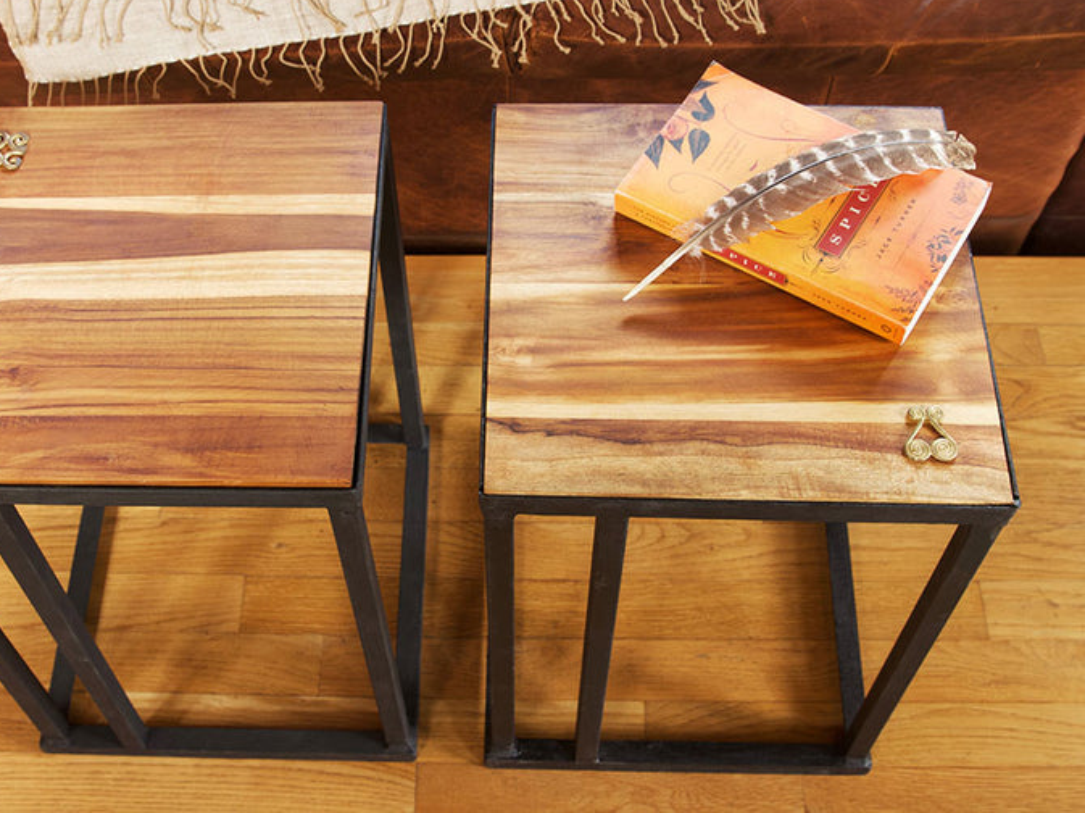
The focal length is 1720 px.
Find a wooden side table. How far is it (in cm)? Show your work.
Position in the image: (703, 425)
Opposite edges: (495, 125), (911, 676)
Apparent size = √((911 - 495)² + (676 - 125)²) = 690 px
Real size ≈ 44.9 cm
Depth = focal length · real size / apparent size = 1720 · 44.9 / 690 = 111.9 cm
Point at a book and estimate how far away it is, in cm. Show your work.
Position in the image: (821, 241)
Opposite edges: (656, 137), (947, 270)
Apparent size = √((947 - 656)² + (270 - 137)²) = 320 px
Real size ≈ 21.6 cm
Depth = focal length · real size / apparent size = 1720 · 21.6 / 320 = 116.1 cm
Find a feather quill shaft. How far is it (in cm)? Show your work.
Position in the image: (814, 184)
Opposite edges: (624, 297), (953, 133)
Apparent size = √((953 - 624)² + (297 - 133)²) = 368 px
Real size ≈ 24.4 cm
Depth = focal length · real size / apparent size = 1720 · 24.4 / 368 = 114.0 cm
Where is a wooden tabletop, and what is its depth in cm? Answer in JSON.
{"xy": [136, 302], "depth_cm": 116.5}
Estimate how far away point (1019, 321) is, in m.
1.620
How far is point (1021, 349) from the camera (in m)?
1.599
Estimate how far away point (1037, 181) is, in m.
1.599
